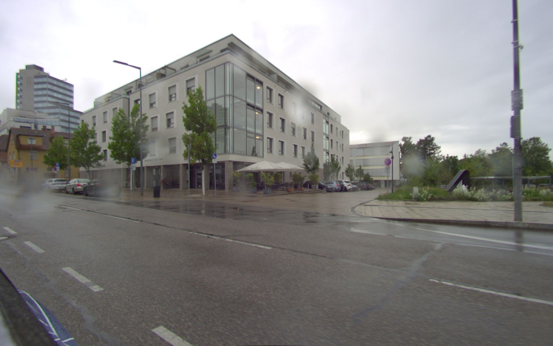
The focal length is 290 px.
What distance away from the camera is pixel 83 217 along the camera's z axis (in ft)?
37.2

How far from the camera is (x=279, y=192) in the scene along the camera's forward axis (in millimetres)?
28668

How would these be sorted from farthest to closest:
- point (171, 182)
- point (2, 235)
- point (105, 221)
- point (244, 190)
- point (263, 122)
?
1. point (171, 182)
2. point (263, 122)
3. point (244, 190)
4. point (105, 221)
5. point (2, 235)

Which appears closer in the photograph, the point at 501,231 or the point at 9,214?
the point at 501,231

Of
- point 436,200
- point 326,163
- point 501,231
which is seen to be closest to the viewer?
point 501,231

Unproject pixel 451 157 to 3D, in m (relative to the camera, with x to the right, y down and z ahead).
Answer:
(36.01, -2.85, 57.78)

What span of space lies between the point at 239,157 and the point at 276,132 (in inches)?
368

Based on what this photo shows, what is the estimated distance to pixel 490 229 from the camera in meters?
8.79

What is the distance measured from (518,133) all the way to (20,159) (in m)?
70.2

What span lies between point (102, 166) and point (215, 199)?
35.1 m

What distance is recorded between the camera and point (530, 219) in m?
8.49

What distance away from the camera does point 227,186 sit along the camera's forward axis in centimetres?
2756

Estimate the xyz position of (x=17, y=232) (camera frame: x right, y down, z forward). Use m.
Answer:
(-7.18, 1.66, 8.10)

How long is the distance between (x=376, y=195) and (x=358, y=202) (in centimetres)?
384

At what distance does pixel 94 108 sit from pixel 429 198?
5408 centimetres

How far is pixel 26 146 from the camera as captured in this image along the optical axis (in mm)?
54400

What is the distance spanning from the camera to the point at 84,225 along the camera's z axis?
31.4 feet

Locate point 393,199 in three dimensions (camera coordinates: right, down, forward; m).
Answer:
(9.13, 1.98, 21.63)

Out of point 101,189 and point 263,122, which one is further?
point 263,122

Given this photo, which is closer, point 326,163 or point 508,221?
point 508,221

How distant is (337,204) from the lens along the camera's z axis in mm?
18328

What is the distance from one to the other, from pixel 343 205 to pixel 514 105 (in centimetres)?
1010

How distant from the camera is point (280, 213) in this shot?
41.3 ft
